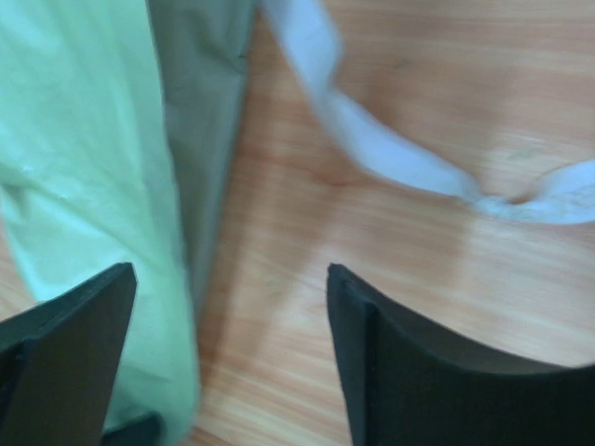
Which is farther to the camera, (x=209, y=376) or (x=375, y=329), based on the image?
(x=209, y=376)

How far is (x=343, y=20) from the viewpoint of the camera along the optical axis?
0.215 meters

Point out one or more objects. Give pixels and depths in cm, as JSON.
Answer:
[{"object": "ribbon", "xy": [388, 148], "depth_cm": 21.7}]

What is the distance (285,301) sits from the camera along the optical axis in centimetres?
24.8

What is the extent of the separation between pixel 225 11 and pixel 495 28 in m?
0.122

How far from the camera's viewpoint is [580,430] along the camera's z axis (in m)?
0.046

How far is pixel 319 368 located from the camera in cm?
24.7

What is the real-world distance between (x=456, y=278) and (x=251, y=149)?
0.123 meters

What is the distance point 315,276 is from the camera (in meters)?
0.240

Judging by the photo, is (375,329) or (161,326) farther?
(161,326)

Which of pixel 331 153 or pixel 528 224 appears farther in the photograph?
pixel 331 153

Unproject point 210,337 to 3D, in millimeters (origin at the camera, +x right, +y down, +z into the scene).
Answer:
(-55, 72, 270)

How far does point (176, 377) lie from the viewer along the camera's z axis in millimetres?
258

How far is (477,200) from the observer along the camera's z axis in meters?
0.207

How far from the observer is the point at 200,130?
218mm

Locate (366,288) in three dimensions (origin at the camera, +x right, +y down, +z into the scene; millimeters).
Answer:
(18, 18, 121)

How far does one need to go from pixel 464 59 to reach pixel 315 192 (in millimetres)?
91
